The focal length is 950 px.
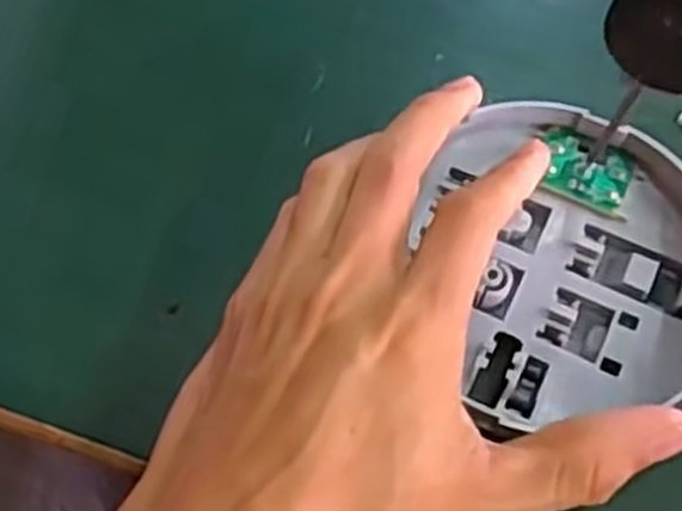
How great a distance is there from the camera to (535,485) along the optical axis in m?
0.260

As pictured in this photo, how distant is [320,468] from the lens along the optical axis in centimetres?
24.7

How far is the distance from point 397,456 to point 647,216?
0.389ft

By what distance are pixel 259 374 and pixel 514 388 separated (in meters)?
0.079

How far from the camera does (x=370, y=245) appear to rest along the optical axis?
26.9 centimetres

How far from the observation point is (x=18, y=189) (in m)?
0.433

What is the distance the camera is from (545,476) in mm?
259

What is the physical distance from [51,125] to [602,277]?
10.34 inches

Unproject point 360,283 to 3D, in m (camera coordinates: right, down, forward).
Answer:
(0.005, 0.007, 0.263)

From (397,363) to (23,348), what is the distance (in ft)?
0.879

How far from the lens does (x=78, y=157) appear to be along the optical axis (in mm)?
451

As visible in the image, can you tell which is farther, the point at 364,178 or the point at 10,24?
the point at 10,24

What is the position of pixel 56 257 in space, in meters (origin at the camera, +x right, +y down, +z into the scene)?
(-0.140, 0.001, 0.459)

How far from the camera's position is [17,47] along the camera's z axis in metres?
0.406

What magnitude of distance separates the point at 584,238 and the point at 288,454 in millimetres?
120

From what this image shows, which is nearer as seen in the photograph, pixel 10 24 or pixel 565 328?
pixel 565 328

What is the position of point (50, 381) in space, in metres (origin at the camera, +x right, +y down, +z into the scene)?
(-0.148, 0.063, 0.478)

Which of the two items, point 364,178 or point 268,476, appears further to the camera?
point 364,178

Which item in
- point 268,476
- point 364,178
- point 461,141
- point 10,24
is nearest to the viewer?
point 268,476

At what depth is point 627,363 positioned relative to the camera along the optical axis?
289 mm

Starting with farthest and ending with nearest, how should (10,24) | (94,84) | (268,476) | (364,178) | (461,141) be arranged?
(94,84) → (10,24) → (461,141) → (364,178) → (268,476)

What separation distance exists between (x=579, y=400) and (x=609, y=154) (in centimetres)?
8.1

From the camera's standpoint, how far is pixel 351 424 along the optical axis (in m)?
0.249
